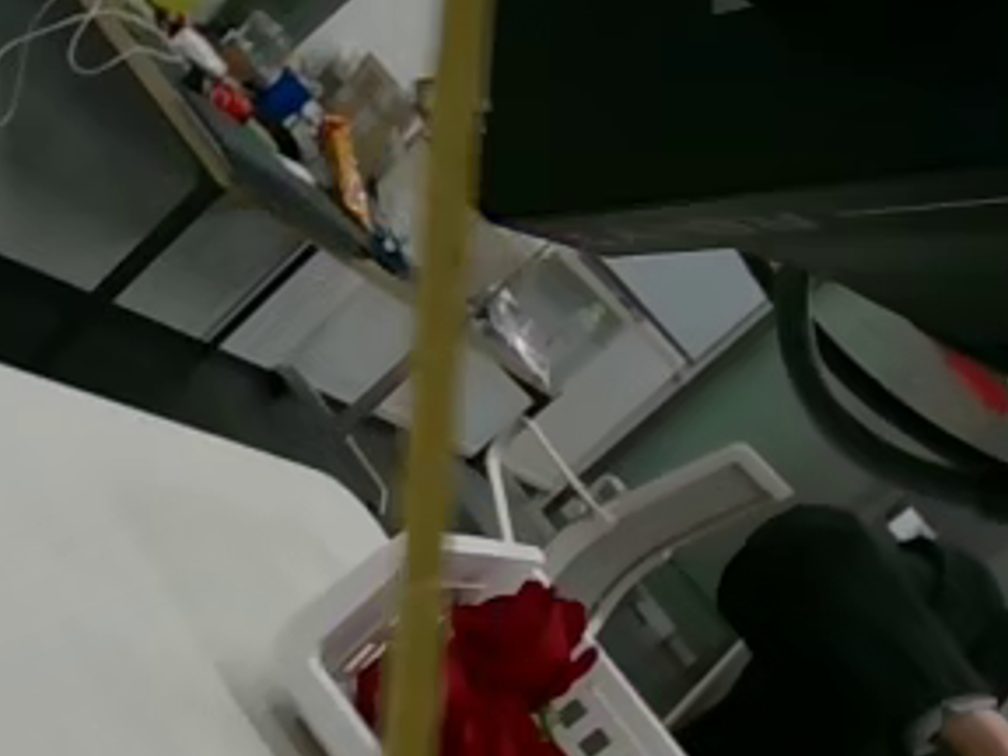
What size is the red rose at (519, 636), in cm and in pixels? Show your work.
Actual size ≈ 6.6 cm
Edge pixels: (507, 597), (542, 704)
Size in the image = √((542 − 507)² + (704 − 597)²) = 113 px
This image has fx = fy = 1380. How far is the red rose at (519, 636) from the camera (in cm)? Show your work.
Distance from the camera = focal length × actual size ÷ size in the image = 1380 × 6.6 ÷ 113 = 80.6 cm
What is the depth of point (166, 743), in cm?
62.3
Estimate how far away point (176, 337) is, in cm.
376.7
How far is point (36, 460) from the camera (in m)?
0.73
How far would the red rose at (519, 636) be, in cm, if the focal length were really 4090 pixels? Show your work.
Distance from the camera = focal length × actual size ÷ size in the image = 4090 × 6.6 ÷ 113 = 238.9 cm
